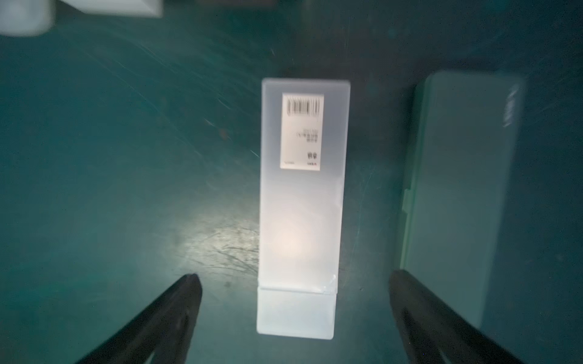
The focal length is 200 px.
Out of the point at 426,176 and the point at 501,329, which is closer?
the point at 426,176

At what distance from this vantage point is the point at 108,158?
20.4cm

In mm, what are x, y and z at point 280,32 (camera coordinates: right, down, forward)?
(-10, -117, 184)

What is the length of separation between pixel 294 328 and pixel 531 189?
0.248 m

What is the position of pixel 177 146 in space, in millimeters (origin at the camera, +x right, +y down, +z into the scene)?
(-110, -24, 199)

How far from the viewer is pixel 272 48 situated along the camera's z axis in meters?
0.185

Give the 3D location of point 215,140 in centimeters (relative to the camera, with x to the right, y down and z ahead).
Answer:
(-7.2, -2.9, 19.6)

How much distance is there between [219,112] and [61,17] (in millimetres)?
171

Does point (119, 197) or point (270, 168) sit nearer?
point (270, 168)

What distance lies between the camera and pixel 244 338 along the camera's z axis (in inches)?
8.51

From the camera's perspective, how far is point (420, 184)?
0.566 feet

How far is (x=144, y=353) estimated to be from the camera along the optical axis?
2.55 inches

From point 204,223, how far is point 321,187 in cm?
12.1

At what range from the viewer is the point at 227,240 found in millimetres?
204

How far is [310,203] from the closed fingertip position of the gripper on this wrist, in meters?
0.087

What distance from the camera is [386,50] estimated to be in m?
0.181

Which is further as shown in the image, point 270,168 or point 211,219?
point 211,219

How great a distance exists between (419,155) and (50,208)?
36.5 centimetres

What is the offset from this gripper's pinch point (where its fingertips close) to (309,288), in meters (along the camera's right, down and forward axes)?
(0.016, 0.048, 0.091)

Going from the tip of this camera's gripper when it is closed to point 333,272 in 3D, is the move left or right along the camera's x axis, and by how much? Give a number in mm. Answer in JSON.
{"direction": "right", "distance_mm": 37}

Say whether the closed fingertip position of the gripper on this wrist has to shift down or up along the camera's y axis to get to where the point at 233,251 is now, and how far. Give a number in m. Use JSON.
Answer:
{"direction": "down", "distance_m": 0.023}

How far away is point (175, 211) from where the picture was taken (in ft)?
0.673

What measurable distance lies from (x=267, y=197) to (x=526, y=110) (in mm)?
239

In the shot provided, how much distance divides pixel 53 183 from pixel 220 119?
18.9 cm

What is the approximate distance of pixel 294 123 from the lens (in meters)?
0.168
